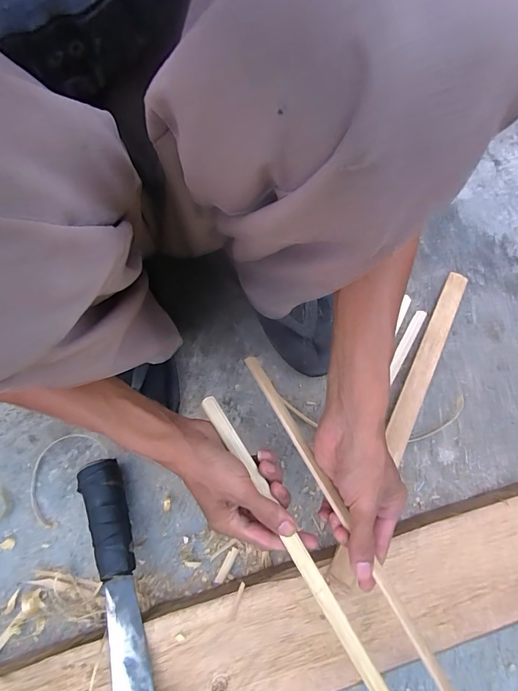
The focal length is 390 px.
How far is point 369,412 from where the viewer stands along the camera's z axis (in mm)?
310

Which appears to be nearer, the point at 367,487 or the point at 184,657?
the point at 367,487

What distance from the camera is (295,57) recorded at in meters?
0.111

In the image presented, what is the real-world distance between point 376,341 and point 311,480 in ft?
0.790

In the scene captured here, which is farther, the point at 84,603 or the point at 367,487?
the point at 84,603

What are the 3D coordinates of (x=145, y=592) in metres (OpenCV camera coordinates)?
(-0.130, 0.285, 0.444)

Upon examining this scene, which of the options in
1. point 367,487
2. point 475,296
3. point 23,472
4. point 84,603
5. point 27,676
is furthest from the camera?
point 475,296

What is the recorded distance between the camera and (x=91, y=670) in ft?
1.250

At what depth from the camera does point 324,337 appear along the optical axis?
503mm

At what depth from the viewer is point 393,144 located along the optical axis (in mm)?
120

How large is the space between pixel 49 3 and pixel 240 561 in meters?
0.492

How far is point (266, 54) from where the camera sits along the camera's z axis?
0.374 ft

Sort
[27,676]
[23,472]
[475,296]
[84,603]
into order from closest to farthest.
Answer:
[27,676], [84,603], [23,472], [475,296]

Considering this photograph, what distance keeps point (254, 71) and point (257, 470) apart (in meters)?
0.323

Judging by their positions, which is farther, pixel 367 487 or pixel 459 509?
pixel 459 509

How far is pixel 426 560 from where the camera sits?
1.328 ft

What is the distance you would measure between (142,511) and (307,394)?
250 millimetres

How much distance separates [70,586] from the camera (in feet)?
1.471

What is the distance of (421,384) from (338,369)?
0.210 metres

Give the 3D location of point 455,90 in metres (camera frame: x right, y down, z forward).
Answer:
(0.057, -0.073, 0.113)

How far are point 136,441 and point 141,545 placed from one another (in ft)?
0.670

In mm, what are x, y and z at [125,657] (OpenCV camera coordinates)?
(-131, 310, 381)

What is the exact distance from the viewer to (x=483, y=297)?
0.549m
